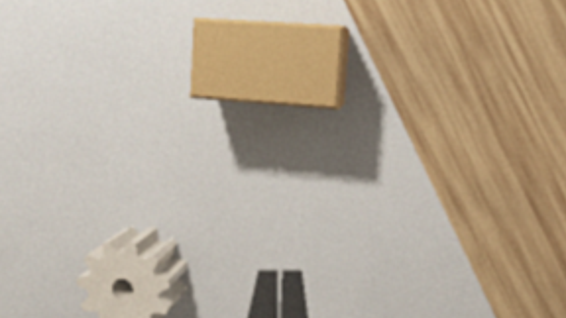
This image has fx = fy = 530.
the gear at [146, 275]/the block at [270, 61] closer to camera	the block
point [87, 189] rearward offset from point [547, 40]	5.0 centimetres
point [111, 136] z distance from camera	25.7 centimetres
